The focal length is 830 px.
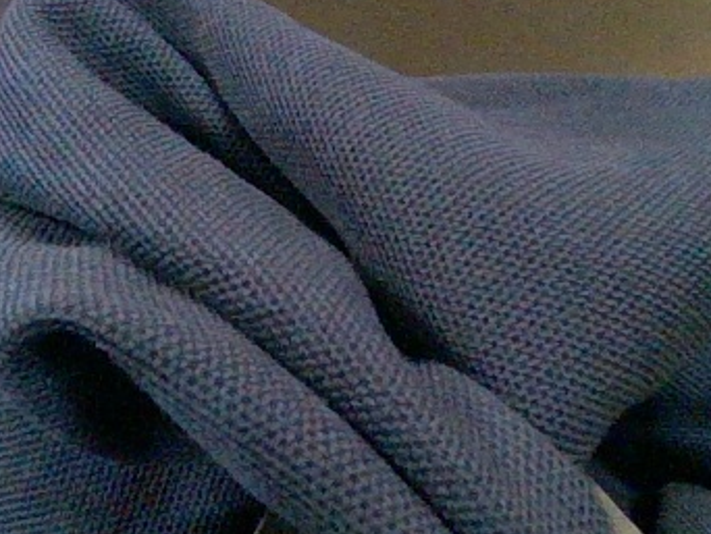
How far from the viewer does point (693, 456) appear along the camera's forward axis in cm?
10.2

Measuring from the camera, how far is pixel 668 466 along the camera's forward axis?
106 millimetres

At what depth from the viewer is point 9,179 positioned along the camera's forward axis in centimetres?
7.7

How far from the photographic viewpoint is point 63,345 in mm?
73

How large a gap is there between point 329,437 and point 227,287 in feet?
0.05

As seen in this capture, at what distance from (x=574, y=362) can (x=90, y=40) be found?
0.06m

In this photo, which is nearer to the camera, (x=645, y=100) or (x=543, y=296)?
(x=543, y=296)

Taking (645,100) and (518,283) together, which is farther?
(645,100)

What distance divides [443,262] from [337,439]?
1.9 cm

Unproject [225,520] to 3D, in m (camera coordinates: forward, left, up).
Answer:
(0.085, 0.013, -0.026)

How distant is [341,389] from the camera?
2.54 inches

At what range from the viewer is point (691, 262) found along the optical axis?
0.241 ft

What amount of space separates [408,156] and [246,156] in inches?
0.83

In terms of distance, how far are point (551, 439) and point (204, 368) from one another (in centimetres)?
2.9

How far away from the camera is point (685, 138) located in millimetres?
88

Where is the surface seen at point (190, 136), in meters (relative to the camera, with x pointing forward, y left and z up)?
(0.089, 0.018, 0.014)

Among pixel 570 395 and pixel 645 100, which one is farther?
pixel 645 100

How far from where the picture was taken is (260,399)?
6.2cm

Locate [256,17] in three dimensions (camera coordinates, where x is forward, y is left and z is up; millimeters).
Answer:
(92, 11, 28)

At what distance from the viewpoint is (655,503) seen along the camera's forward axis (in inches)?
4.09
